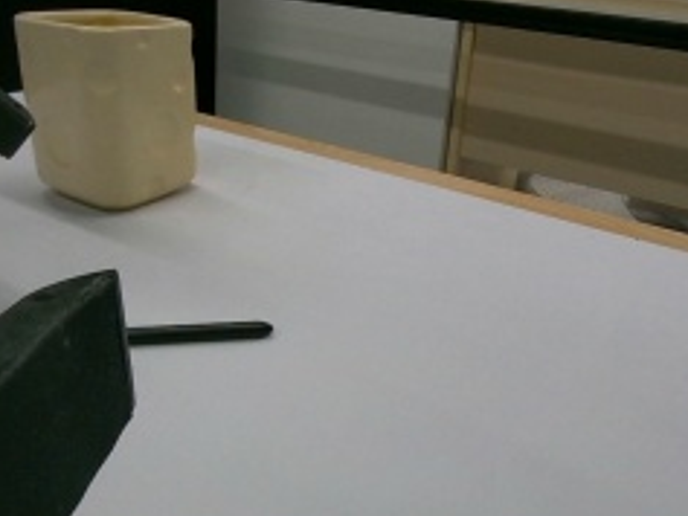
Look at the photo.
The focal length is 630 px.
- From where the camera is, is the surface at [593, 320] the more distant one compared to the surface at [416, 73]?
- no
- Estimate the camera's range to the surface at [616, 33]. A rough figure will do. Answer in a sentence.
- The camera's distance to the surface at [616, 33] comes out to 1006 mm.
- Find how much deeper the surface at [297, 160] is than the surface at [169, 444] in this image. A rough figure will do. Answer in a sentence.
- The extra depth of the surface at [297, 160] over the surface at [169, 444] is 296 mm.
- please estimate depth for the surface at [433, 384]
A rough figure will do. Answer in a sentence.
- The range from the camera to the surface at [433, 384] is 255 mm.
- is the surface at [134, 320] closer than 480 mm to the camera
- yes
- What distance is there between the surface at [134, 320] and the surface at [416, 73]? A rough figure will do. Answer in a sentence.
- The 3D distance between the surface at [134, 320] and the surface at [416, 73] comes to 1369 mm.
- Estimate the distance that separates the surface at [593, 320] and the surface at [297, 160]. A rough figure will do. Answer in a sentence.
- As the crow flies, the surface at [593, 320] to the surface at [297, 160] is 284 mm.
